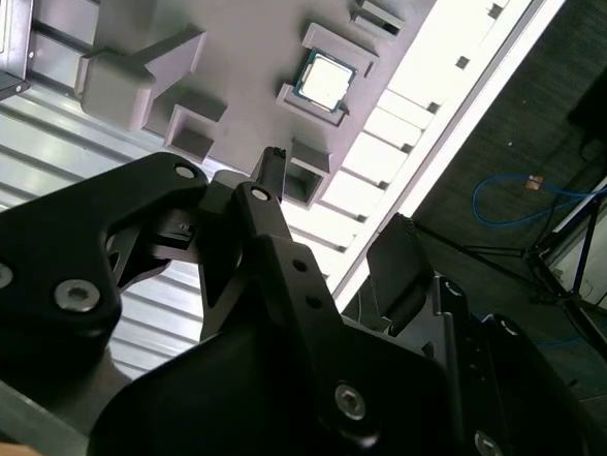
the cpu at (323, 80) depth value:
0.308 m
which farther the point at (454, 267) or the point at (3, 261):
The point at (454, 267)
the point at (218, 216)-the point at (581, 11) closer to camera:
The point at (218, 216)
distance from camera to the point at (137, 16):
0.300 m
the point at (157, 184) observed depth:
0.098 m
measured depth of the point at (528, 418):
0.093 m
